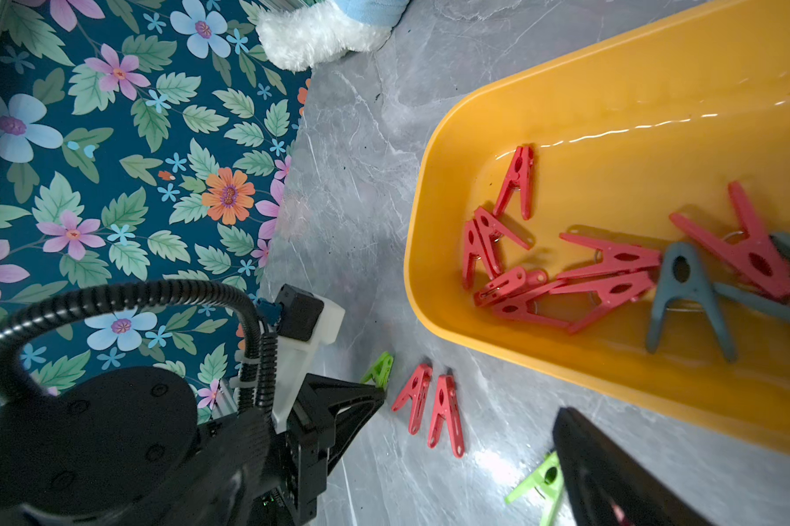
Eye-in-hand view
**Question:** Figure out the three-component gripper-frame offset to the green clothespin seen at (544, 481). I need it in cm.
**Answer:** 8.8 centimetres right, then 11.2 centimetres down, then 4.5 centimetres forward

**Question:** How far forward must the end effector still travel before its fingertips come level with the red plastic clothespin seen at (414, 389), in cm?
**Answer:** Roughly 12.2 centimetres

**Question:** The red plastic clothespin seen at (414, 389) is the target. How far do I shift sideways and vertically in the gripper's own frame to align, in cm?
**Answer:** 1.1 centimetres right, then 12.6 centimetres down

